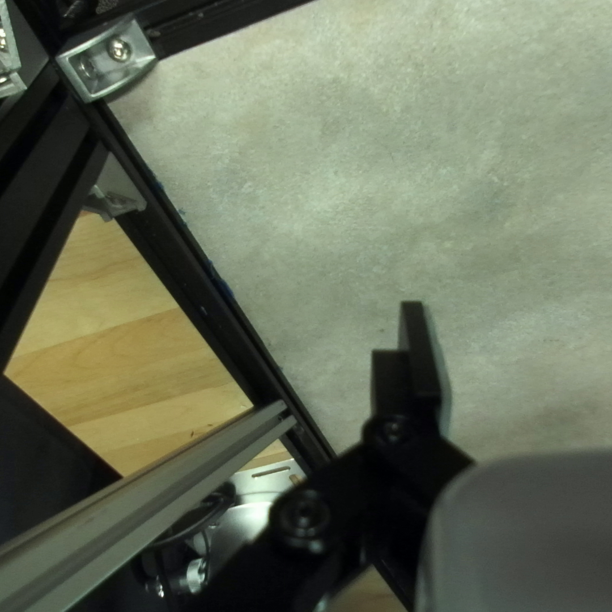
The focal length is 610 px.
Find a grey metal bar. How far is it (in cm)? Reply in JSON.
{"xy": [42, 570], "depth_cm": 16.3}
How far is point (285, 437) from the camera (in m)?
0.40
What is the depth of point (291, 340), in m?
0.37
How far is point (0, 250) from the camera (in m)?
0.17
